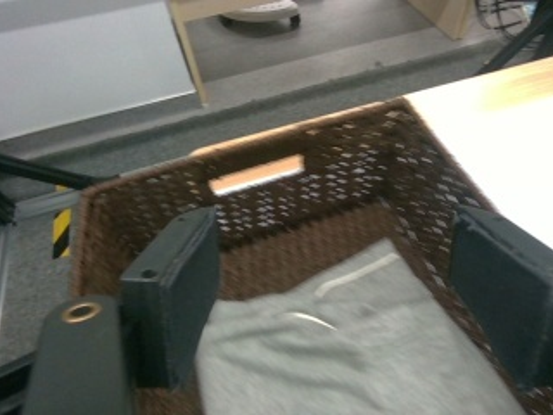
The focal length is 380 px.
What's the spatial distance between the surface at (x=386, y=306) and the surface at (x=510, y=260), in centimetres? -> 22.8 centimetres or so.
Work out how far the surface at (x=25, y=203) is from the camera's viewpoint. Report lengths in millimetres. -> Depth: 1323 millimetres.
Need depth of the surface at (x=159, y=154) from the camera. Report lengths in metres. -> I'd estimate 1.396 metres.
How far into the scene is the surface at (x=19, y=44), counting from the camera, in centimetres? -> The surface at (x=19, y=44) sits about 116.9 centimetres away.
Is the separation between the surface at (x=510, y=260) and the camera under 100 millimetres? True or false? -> True.
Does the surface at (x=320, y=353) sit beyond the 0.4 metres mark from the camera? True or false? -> False.
